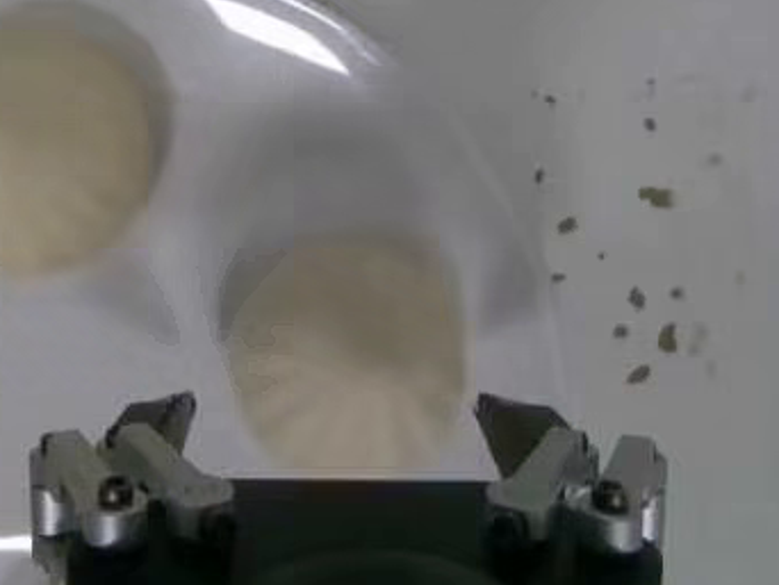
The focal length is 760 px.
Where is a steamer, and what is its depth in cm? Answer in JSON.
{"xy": [347, 347], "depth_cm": 27.2}
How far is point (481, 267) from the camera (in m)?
0.275
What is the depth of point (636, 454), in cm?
16.8
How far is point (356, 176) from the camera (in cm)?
27.4
